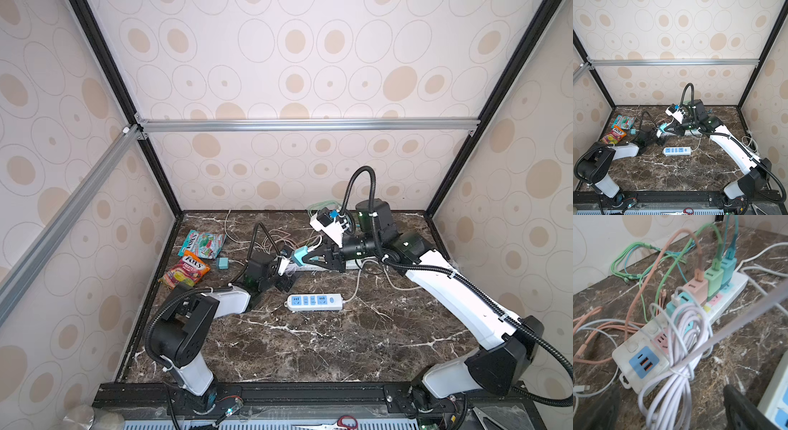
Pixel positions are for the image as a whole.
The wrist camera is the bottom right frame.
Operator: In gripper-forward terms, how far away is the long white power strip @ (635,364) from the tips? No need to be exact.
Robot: 3 inches
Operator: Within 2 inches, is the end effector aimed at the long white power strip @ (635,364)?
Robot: no
